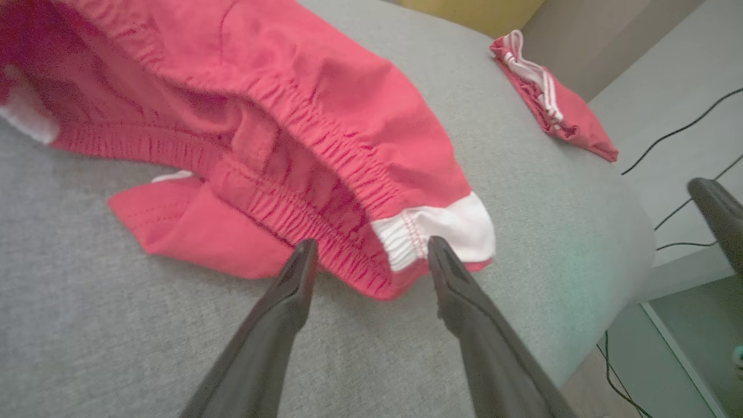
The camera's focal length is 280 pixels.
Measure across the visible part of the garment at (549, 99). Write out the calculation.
Actual span ≈ 23.2 cm
Edges: (494, 40), (601, 156)
Span in pixels = √((601 − 494)² + (156 − 40)²) = 158 px
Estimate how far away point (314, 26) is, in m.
0.144
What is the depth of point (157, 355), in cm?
10.2
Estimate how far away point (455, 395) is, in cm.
15.4
